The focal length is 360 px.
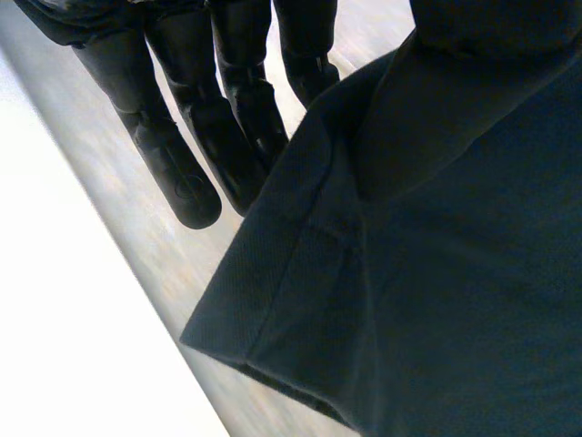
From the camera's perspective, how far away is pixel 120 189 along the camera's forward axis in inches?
25.65

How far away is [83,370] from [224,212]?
0.355 metres

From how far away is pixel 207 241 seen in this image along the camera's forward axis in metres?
0.646

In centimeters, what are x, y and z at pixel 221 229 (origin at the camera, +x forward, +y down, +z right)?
(64.5, 1.5, -12.7)

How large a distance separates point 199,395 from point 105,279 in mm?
272

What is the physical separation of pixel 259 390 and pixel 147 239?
0.340 metres

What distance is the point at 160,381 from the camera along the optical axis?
63.3 centimetres

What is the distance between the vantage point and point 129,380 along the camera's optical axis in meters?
0.604

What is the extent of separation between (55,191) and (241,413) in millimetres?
529

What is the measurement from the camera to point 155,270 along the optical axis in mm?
647

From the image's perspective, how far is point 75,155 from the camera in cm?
66.2

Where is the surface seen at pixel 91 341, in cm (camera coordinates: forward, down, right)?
(61.7, 21.0, -34.9)

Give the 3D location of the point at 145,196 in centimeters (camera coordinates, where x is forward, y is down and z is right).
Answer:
(65.0, -4.6, -26.6)

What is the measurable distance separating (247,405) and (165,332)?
197mm

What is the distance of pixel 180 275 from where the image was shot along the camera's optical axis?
2.119ft

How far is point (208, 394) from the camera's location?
0.641 meters

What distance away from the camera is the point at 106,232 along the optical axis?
0.650 metres

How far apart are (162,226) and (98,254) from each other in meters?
0.129
